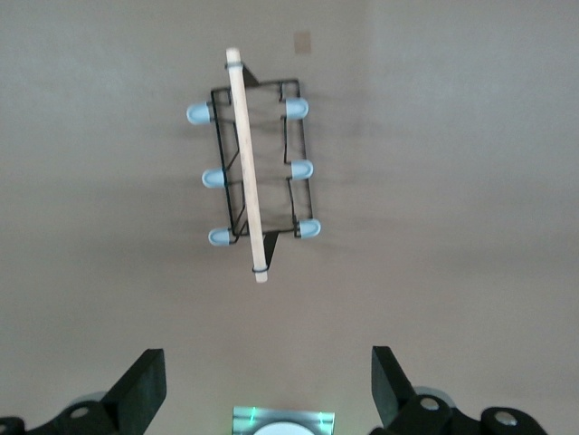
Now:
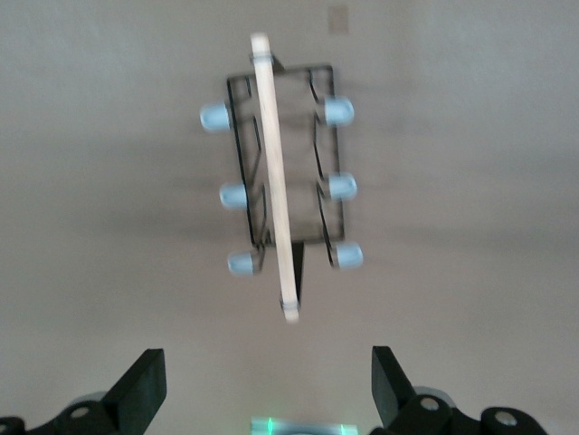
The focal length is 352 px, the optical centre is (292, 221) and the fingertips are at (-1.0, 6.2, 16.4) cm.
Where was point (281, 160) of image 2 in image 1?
[250, 145]
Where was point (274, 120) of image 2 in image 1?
[244, 112]
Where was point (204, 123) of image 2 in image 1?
[190, 118]
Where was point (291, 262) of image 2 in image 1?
[261, 232]
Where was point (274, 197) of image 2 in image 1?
[245, 175]
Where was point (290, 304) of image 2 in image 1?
[260, 269]
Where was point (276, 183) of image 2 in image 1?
[246, 163]
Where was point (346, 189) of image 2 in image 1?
[305, 170]
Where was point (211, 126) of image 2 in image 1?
[195, 119]
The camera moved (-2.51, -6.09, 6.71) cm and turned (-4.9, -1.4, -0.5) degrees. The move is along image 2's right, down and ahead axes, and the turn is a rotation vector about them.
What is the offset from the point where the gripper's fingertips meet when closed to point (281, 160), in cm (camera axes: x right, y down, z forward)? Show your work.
Same point in image 1: (250, 145)
Lens distortion: small
Without the rotation = (250, 145) rotated by (4.9, 1.4, 0.5) degrees = (259, 113)
Disparity in y = 113 - 160 = -47 px
Pixels from centre = 113 - 221 = -108 px
Depth = (focal length × move down - pixels from centre × move ahead) / disparity = (352 × (-6.09) - (-108) × 6.71) / (-47) = (-2143.68 - (-724.68)) / (-47) = -1419 / (-47) = 30.2 cm
Right of the camera = (x - centre x) × depth / focal length = (281 - 292) × 30.2 / 352 = -0.9 cm
Down from the camera = (y - centre y) × depth / focal length = (160 - 221) × 30.2 / 352 = -5.2 cm
From the fingertips = (right, down, depth) - fingertips = (-0.9, -5.2, 30.2) - (-1.0, 6.2, 16.4) = (0.1, -11.4, 13.8) cm
Between the fingers? no
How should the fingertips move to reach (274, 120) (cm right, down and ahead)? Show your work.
Same point in image 1: (244, 112)
Lens distortion: small
Without the rotation = (244, 112) rotated by (4.9, 1.4, 0.5) degrees = (253, 78)
Disparity in y = 78 - 120 = -42 px
Pixels from centre = 78 - 221 = -143 px
Depth = (focal length × move down - pixels from centre × move ahead) / disparity = (352 × (-6.09) - (-143) × 6.71) / (-42) = (-2143.68 - (-959.53)) / (-42) = -1184.15 / (-42) = 28.2 cm
Right of the camera = (x - centre x) × depth / focal length = (274 - 292) × 28.2 / 352 = -1.4 cm
Down from the camera = (y - centre y) × depth / focal length = (120 - 221) × 28.2 / 352 = -8.1 cm
From the fingertips = (right, down, depth) - fingertips = (-1.4, -8.1, 28.2) - (-1.0, 6.2, 16.4) = (-0.4, -14.3, 11.8) cm
Between the fingers? no
